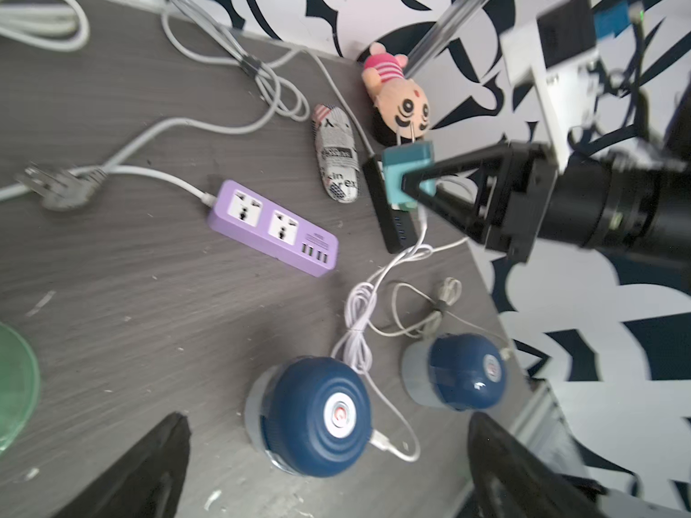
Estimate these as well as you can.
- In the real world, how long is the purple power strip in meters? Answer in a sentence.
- I'd guess 0.159 m.
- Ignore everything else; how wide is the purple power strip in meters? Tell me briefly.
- Maybe 0.055 m.
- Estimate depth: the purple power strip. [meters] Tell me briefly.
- Depth: 0.341 m.
